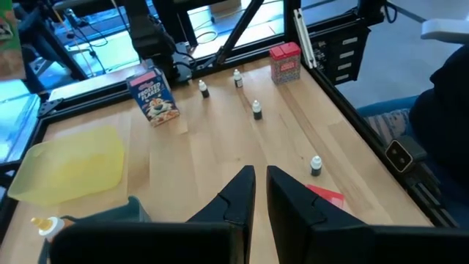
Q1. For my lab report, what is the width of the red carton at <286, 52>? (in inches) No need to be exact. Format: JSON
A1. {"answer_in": 3}

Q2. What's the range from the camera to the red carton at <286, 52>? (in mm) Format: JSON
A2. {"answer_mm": 543}

